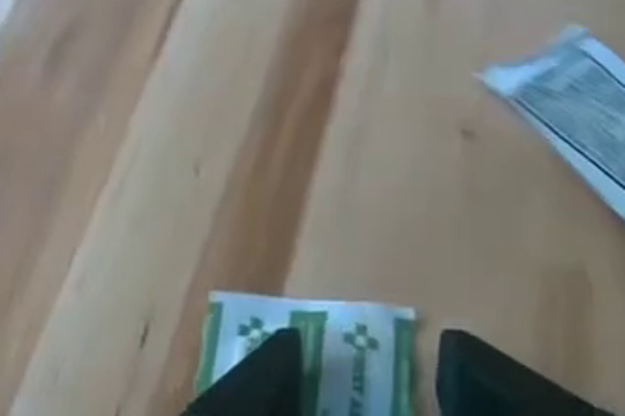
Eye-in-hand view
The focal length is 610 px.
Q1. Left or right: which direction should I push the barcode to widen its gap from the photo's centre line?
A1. right

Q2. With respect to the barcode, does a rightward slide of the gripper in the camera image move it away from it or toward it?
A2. toward it

